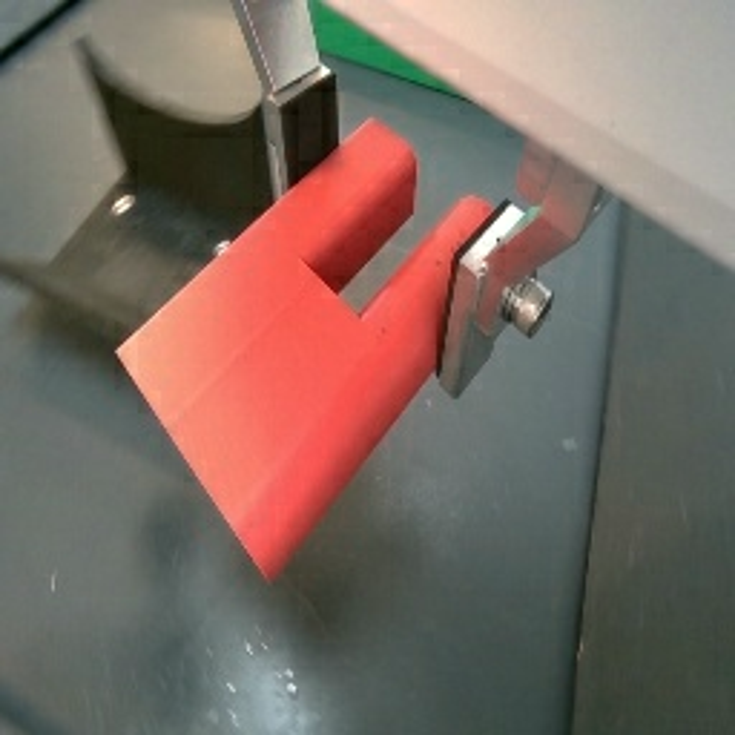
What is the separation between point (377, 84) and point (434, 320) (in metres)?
0.292

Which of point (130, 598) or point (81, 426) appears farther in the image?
point (81, 426)

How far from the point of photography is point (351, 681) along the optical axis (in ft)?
0.614

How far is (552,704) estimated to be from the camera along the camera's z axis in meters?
0.185

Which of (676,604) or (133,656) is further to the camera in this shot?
(133,656)

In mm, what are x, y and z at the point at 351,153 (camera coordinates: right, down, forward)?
(-3, -56, 156)

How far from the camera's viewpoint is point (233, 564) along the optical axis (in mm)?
206

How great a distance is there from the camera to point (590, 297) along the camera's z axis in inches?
10.97

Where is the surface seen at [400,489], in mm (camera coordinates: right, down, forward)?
(21, 46, 223)

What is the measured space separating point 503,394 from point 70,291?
0.772 ft

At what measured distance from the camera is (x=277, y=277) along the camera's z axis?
134 millimetres

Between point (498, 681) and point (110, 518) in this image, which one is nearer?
point (498, 681)

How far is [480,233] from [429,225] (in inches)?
7.80

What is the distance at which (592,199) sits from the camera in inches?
3.54

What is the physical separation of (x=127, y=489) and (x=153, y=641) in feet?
0.190

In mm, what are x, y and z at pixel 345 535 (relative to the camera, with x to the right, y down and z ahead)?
(-6, 60, 213)

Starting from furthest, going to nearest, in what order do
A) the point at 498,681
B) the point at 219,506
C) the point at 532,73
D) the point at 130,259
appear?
the point at 130,259
the point at 498,681
the point at 219,506
the point at 532,73

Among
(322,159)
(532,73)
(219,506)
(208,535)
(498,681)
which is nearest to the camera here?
(532,73)

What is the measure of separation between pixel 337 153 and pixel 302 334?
59mm

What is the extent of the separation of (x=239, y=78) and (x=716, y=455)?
37.3 centimetres

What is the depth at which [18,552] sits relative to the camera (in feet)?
0.677

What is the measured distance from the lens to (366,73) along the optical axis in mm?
378

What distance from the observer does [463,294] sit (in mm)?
113
